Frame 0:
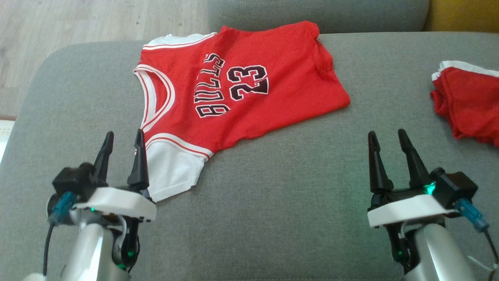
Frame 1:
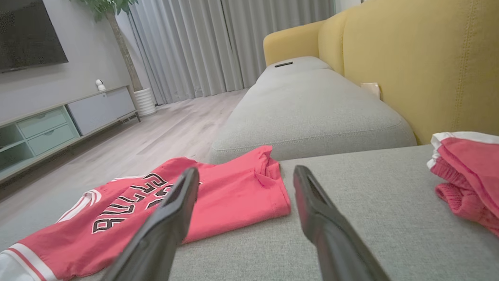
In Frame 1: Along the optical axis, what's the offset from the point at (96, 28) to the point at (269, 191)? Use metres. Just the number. -2.73
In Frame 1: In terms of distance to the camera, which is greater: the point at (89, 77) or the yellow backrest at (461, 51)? point at (89, 77)
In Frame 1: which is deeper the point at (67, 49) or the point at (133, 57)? point at (133, 57)
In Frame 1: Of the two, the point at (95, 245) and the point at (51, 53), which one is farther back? point at (51, 53)
